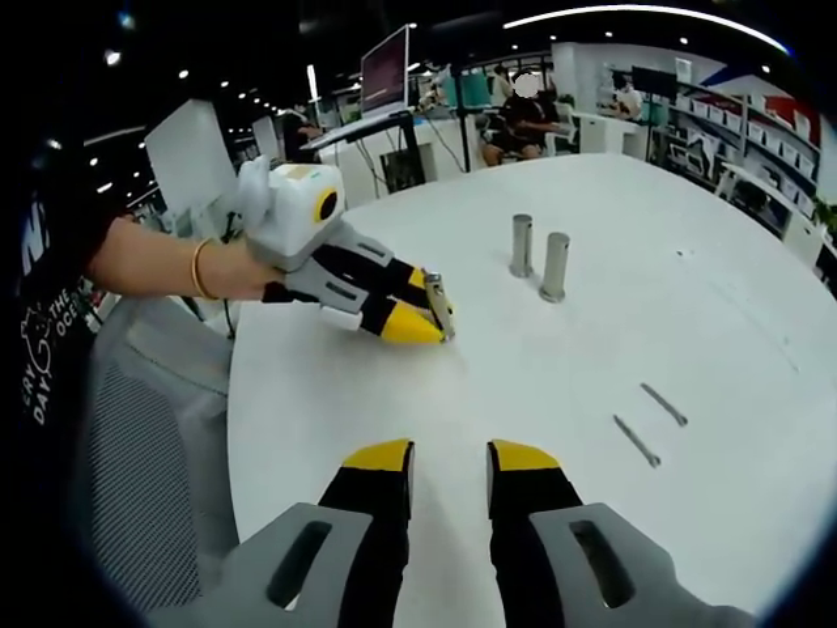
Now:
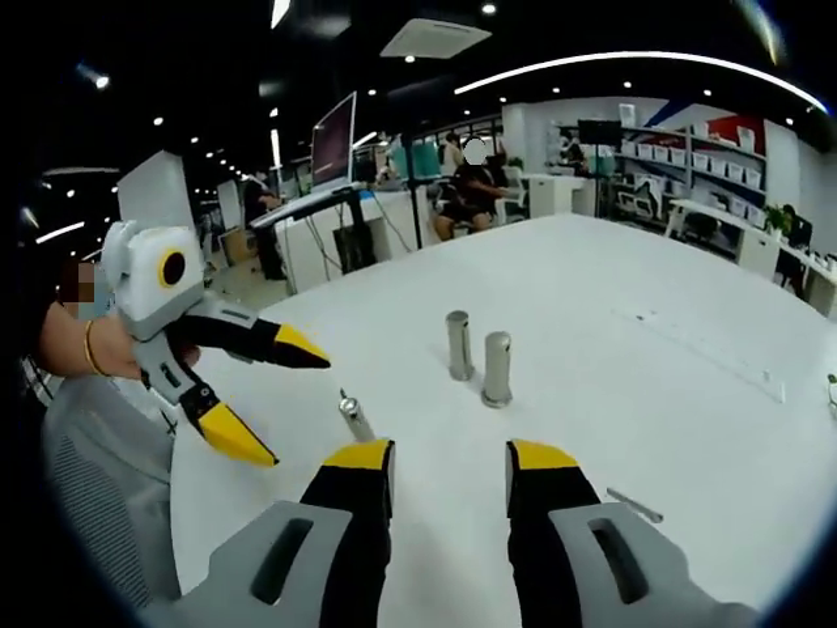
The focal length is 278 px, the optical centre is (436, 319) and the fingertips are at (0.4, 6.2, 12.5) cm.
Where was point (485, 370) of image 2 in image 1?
[545, 266]
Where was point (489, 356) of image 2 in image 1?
[550, 253]
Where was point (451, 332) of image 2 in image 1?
[516, 232]
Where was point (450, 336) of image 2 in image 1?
[515, 235]
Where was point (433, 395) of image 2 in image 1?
[496, 287]
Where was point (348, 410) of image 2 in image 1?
[431, 281]
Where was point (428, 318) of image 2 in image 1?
[488, 230]
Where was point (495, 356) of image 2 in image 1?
[554, 254]
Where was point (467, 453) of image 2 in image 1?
[523, 344]
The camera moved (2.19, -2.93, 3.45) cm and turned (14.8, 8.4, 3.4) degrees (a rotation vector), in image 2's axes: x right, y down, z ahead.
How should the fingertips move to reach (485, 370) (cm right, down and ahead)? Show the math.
Same point in image 1: (545, 266)
Lens distortion: too large to triangulate
Depth by eye ≈ 21.7 cm
Right of the camera ≈ 4.0 cm
Down from the camera ≈ 4.1 cm
From the fingertips = (right, down, depth) - fingertips = (4.0, 4.1, 21.7) - (0.4, 6.2, 12.5) = (3.6, -2.1, 9.2) cm
Between the fingers? no
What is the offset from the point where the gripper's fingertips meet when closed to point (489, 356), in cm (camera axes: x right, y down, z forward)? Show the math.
Same point in image 1: (550, 253)
Lens distortion: too large to triangulate
Depth by eye ≈ 20.4 cm
Right of the camera = (x - centre x) * depth / focal length = (489 - 436) * 20.4 / 278 = 3.9 cm
Down from the camera = (y - centre y) * depth / focal length = (356 - 319) * 20.4 / 278 = 2.7 cm
From the fingertips = (right, down, depth) - fingertips = (3.9, 2.7, 20.4) - (0.4, 6.2, 12.5) = (3.5, -3.5, 7.9) cm
Between the fingers? no
